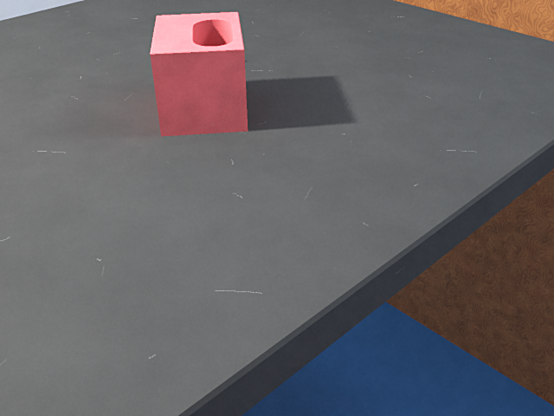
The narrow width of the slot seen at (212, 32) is 2.9 centimeters.
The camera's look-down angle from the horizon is 35°.
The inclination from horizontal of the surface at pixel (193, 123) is 90°.
